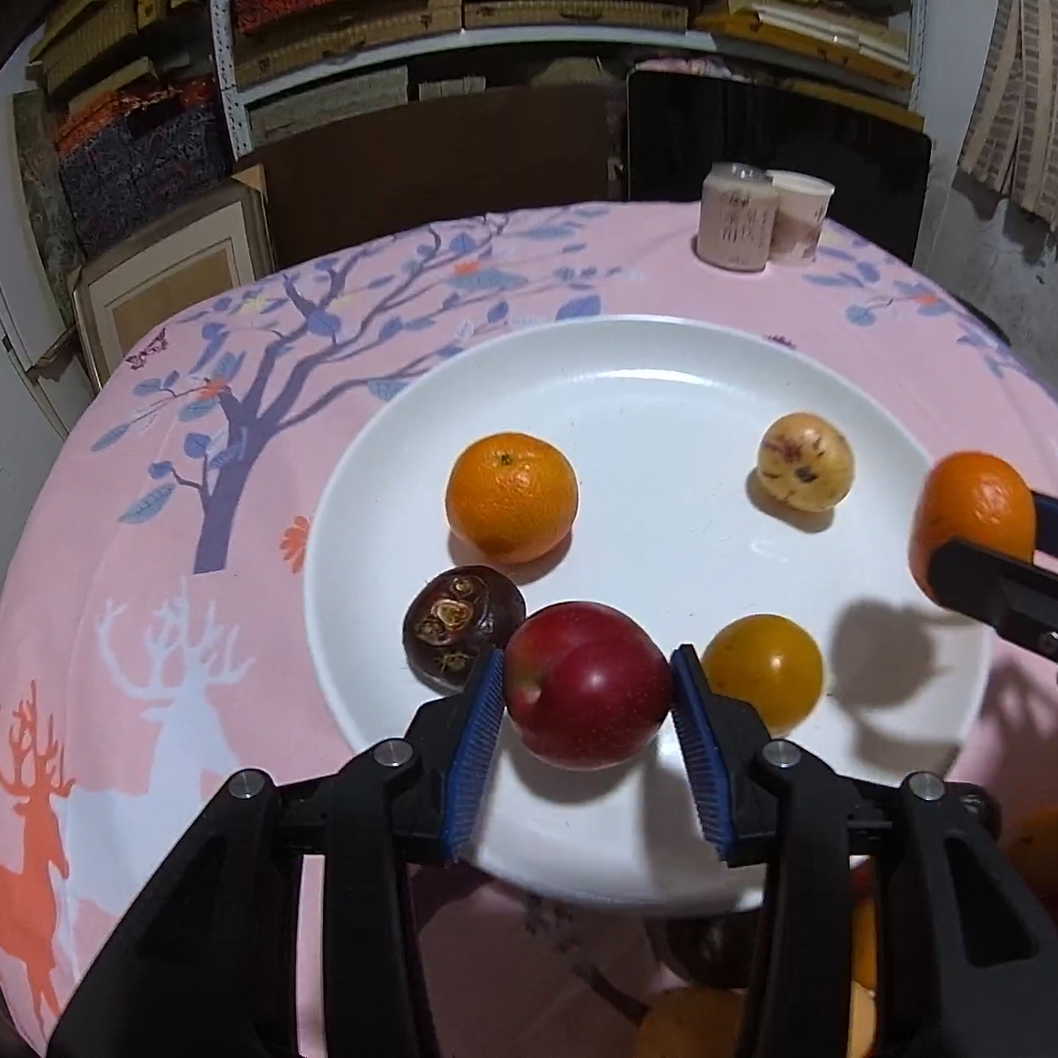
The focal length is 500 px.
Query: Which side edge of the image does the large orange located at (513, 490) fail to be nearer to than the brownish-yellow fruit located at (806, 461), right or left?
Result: Right
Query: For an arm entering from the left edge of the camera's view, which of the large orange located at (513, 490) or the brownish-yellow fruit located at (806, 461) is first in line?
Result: The large orange
